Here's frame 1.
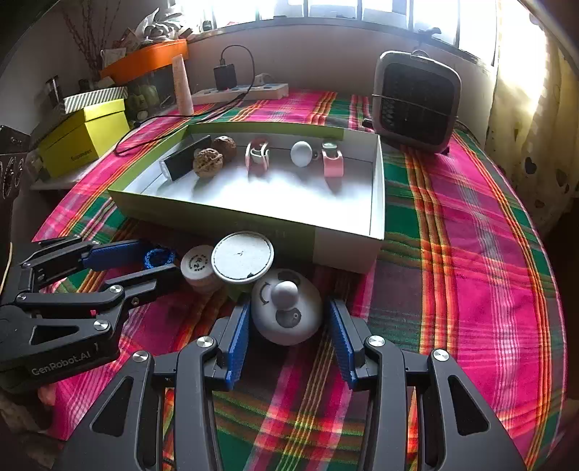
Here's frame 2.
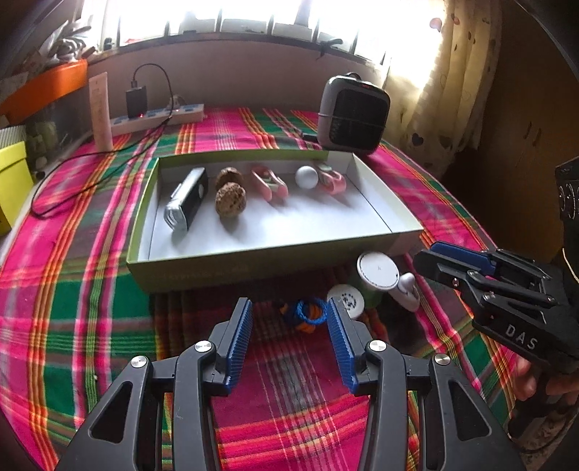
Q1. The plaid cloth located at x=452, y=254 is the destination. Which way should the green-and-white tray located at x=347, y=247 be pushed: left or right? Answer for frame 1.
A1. right

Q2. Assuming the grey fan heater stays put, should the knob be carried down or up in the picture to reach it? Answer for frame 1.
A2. up

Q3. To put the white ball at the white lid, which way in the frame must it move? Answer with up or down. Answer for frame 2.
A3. down

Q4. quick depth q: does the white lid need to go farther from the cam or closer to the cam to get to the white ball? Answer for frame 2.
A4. farther

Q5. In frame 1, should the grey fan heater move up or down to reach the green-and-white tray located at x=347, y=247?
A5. down

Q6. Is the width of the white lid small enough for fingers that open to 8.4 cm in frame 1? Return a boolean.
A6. true

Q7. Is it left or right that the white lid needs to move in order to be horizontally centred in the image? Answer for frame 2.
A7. left

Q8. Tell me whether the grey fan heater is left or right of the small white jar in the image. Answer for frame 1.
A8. right

